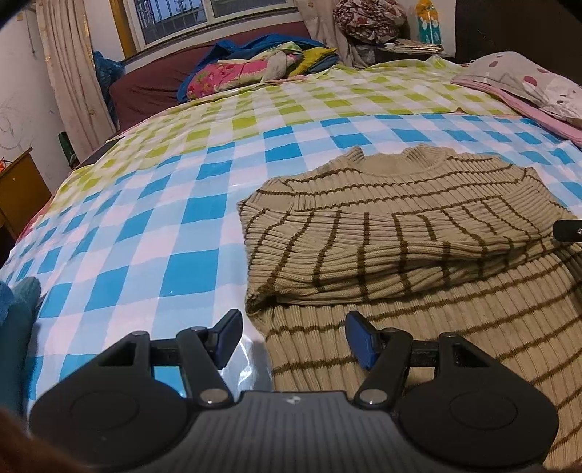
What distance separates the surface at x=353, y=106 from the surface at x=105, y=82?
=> They're about 209.5 cm apart.
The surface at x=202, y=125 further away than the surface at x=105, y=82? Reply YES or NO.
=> NO
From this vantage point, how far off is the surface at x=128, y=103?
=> 156.7 cm.
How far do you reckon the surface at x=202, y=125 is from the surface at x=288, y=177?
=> I'd say 44.3 cm.
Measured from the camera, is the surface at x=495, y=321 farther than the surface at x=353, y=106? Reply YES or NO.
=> NO
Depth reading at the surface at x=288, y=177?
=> 31.4 cm.
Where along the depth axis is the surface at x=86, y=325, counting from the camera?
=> 20.9 cm.
